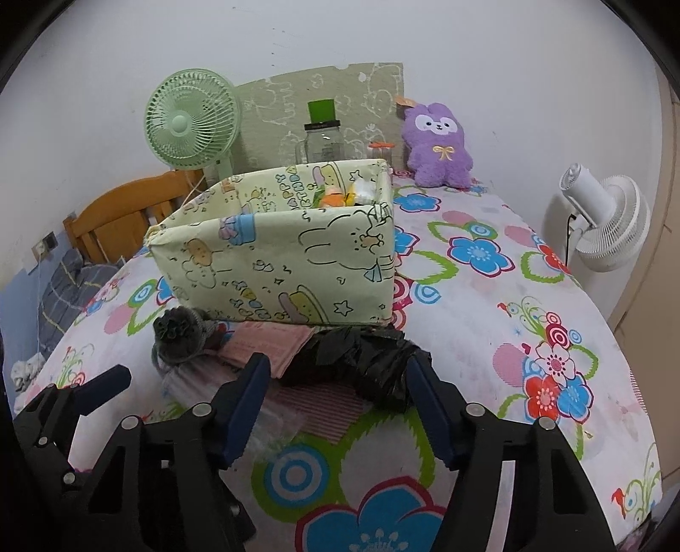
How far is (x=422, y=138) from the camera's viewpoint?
0.440m

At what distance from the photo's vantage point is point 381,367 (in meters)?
0.143

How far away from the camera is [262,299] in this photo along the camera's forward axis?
0.644ft

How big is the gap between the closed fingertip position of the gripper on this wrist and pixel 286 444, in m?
0.065

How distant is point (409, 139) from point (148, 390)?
0.588 metres

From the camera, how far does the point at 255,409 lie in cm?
9.0

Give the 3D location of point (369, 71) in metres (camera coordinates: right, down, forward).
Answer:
(0.072, -0.505, 0.443)

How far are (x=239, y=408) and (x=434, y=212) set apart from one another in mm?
374

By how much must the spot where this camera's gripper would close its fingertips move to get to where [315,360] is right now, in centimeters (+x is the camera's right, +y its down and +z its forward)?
(-1.4, 0.4, 1.8)

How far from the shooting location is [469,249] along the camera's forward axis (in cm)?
27.8

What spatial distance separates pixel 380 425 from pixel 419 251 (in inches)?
7.93

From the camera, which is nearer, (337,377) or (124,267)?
(337,377)

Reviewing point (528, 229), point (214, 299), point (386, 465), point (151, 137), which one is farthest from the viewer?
point (151, 137)

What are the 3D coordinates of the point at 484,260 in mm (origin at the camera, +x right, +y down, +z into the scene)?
(162, -33, 257)

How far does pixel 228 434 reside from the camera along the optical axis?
66 millimetres

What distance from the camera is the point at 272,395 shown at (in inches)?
6.49

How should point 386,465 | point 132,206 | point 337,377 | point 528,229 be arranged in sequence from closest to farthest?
point 386,465 < point 337,377 < point 528,229 < point 132,206

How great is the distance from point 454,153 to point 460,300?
372 mm

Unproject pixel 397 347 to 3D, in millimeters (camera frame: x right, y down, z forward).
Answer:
(36, 34, 152)

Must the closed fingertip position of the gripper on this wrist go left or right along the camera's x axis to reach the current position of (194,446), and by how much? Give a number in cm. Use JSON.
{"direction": "left", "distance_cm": 4.2}

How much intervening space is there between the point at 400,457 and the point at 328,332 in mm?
89

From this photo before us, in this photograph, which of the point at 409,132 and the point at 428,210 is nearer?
the point at 428,210

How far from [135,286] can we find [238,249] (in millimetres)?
276

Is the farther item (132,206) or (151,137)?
(132,206)

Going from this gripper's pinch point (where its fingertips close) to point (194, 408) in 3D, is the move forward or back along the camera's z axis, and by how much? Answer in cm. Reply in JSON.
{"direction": "back", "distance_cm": 5.8}

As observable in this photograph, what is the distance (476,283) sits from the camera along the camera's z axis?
0.229 m

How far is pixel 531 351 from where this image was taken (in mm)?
159
